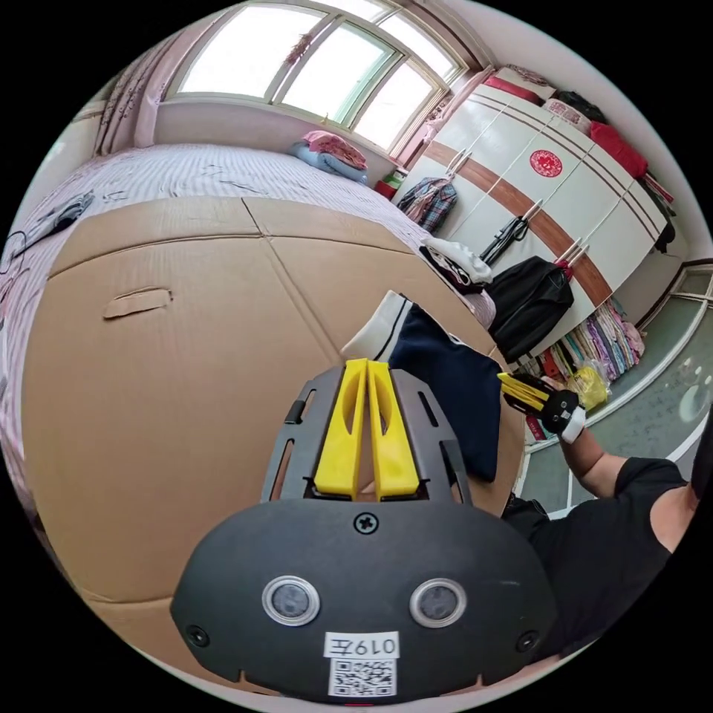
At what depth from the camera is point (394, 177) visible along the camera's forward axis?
241.9 centimetres

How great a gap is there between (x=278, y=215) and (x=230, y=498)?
0.727 metres

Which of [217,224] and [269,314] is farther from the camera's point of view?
[217,224]

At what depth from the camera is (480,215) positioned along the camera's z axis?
1.878m

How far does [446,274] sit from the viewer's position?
1046 mm

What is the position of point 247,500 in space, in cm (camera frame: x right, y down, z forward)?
(-12.3, 15.3, 18.1)

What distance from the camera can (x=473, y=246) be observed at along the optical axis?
2072 mm

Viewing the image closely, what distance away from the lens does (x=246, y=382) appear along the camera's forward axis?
25.4cm

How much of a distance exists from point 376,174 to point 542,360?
345.5 centimetres

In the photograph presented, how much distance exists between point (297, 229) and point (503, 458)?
87.8 centimetres

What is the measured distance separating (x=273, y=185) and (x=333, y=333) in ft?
3.363

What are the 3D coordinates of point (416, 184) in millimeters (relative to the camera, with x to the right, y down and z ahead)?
(789, -2468, 2233)

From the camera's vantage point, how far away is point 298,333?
13.44 inches

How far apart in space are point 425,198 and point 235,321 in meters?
2.772

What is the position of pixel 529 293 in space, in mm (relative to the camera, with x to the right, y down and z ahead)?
(1732, -694, 1645)

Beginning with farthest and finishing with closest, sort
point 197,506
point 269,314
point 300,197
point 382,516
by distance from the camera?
1. point 300,197
2. point 269,314
3. point 197,506
4. point 382,516

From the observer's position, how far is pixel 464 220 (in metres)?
2.035

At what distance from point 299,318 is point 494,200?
9.261 feet

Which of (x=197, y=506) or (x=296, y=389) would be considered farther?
(x=296, y=389)

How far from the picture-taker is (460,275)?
99.3 centimetres

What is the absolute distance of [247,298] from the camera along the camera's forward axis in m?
0.327

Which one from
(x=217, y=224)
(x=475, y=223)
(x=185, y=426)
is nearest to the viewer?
(x=185, y=426)

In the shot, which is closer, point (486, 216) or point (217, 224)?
point (217, 224)
